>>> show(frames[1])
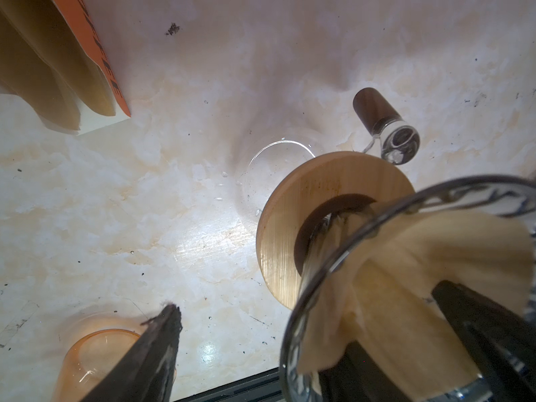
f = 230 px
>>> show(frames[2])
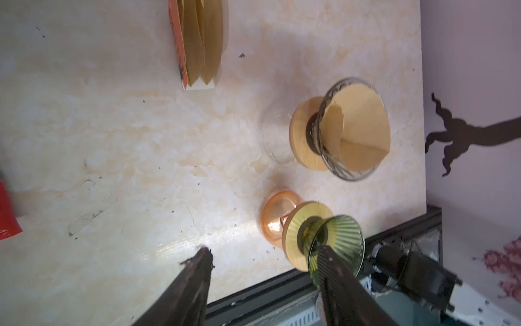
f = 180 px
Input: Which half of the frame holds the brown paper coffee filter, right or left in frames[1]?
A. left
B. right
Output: A.
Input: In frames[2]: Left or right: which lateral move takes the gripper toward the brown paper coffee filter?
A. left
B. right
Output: B.
